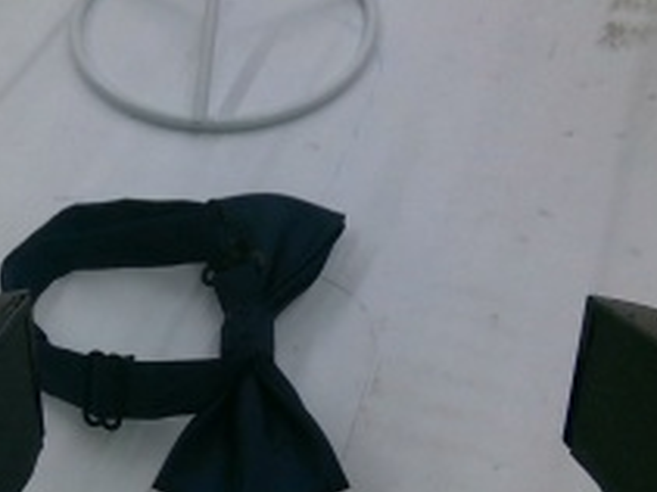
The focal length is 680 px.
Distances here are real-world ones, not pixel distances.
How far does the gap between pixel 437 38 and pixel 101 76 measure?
0.146m

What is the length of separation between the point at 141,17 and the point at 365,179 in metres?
0.134

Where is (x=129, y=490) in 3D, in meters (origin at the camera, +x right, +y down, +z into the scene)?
(-0.059, 0.072, 0.190)

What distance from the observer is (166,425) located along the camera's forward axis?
0.665 feet

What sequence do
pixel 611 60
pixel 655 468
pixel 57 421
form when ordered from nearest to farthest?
pixel 655 468, pixel 57 421, pixel 611 60

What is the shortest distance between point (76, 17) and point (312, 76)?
11.2 centimetres

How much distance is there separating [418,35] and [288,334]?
15.8 cm

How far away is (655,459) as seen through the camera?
0.289 ft

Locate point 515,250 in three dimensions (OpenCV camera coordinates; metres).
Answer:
(0.064, 0.002, 0.249)

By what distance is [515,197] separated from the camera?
26.2cm

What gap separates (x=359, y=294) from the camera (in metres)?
0.234

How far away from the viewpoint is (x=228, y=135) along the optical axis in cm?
27.1

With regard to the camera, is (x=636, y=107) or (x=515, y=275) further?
(x=636, y=107)

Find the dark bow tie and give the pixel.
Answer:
(231, 375)

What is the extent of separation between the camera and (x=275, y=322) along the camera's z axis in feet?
0.738

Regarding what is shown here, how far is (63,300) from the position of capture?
0.733 ft

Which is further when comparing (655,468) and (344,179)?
(344,179)

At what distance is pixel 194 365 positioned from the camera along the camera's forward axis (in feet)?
0.627
